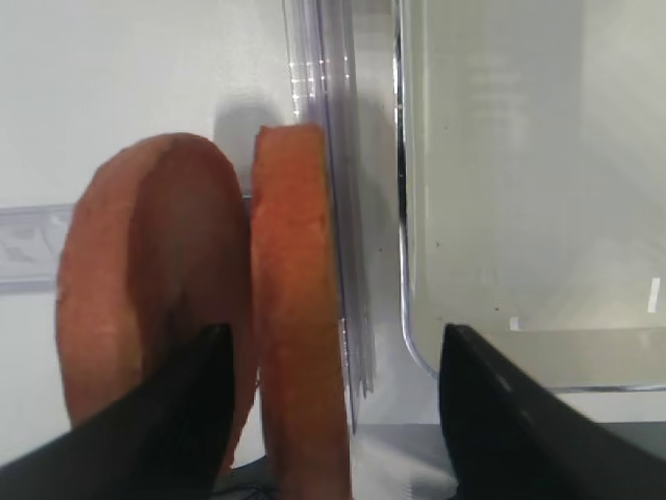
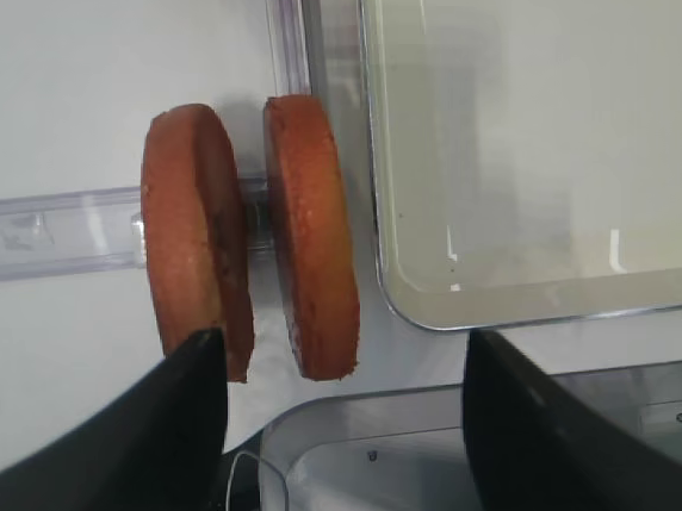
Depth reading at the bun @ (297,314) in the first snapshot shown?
It's about 0.094 m away.
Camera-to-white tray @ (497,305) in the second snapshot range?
The depth is 0.257 m.
